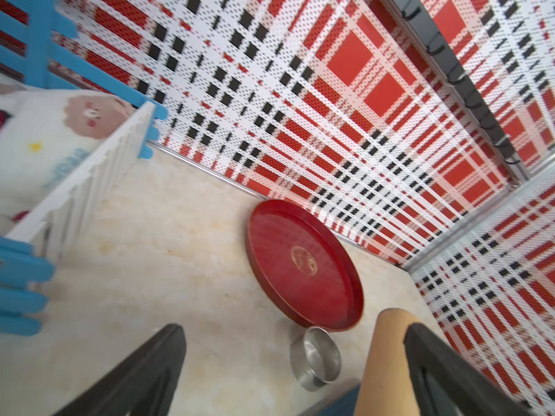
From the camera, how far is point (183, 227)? 382mm
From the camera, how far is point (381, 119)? 544mm
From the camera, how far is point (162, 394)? 90mm
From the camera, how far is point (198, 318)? 300mm
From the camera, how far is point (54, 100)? 273mm
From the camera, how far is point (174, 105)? 494mm
